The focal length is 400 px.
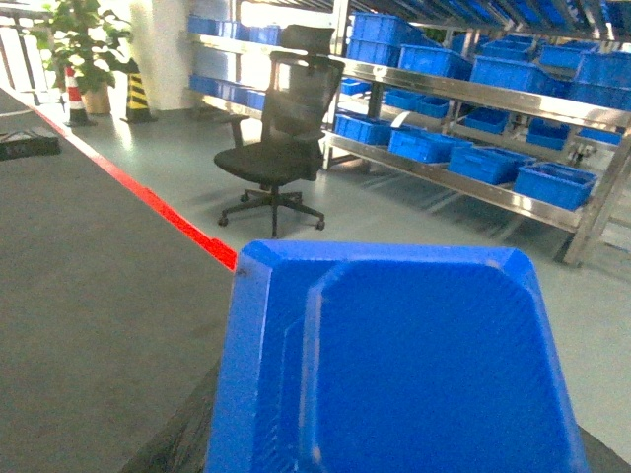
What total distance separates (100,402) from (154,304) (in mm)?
160

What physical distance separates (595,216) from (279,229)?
183.1 cm

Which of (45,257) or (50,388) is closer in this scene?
(50,388)

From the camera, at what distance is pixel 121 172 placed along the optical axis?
0.93 meters

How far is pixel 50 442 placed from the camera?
0.35 meters

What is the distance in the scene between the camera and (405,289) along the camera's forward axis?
0.221 feet

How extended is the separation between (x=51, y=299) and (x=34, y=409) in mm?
188

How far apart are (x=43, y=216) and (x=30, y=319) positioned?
0.31 meters

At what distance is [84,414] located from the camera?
38.2cm

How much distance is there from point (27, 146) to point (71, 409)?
824mm

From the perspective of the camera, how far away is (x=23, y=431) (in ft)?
1.19

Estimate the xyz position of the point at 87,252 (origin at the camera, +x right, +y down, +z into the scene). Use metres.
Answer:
(-0.376, 0.012, 0.631)

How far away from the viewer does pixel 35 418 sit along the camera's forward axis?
373mm

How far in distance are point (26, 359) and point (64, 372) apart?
51 millimetres

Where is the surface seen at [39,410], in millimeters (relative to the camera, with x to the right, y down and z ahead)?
(-272, 159, 380)

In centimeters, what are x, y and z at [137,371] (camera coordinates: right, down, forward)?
(-20.4, 13.8, 43.5)

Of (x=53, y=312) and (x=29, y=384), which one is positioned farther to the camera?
(x=53, y=312)

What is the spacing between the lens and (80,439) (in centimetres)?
36.0

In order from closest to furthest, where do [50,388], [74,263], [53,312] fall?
[50,388]
[53,312]
[74,263]

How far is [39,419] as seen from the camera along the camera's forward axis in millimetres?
373

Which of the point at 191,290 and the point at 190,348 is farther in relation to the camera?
the point at 191,290

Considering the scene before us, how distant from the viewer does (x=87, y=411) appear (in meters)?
0.38

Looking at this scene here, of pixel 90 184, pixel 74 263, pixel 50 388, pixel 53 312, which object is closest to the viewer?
pixel 50 388
